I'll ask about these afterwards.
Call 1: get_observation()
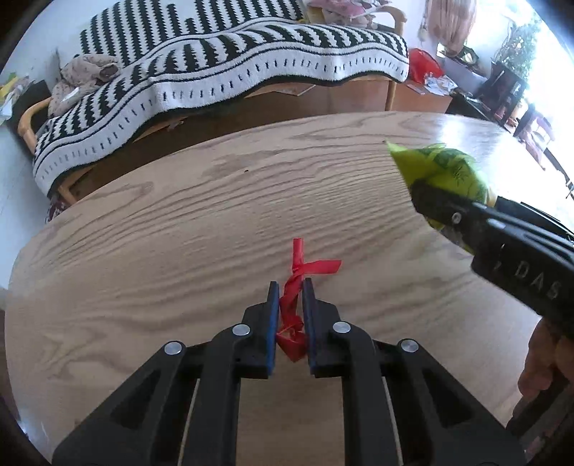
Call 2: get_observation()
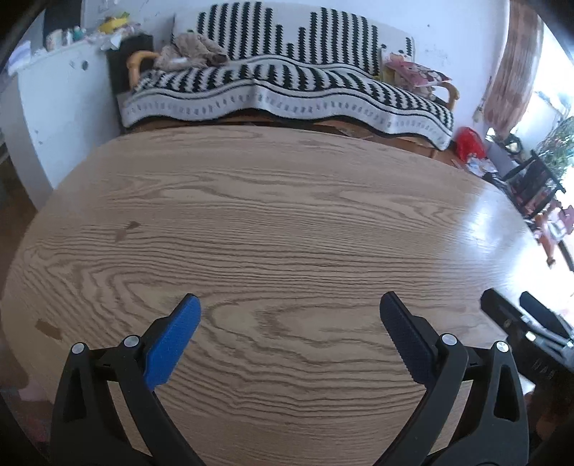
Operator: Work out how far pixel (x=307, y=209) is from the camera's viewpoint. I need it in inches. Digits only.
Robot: 10.6
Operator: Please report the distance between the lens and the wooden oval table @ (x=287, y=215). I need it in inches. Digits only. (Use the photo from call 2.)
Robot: 10.2
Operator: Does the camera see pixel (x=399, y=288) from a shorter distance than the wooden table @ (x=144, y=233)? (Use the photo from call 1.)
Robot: Yes.
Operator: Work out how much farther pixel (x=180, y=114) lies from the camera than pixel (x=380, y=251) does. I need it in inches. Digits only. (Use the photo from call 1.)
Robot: 15.9
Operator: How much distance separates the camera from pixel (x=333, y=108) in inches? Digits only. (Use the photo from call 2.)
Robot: 32.0
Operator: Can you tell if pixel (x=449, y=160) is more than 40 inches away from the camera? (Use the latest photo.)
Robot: Yes.
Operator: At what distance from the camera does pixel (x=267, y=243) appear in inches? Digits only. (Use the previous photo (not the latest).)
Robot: 6.3
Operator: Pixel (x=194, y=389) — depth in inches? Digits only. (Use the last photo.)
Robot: 5.2
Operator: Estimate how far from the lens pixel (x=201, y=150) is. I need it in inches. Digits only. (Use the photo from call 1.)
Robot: 8.7
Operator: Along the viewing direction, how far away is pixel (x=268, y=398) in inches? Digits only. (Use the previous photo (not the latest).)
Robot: 4.2
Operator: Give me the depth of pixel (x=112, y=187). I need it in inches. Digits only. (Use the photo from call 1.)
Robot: 8.1
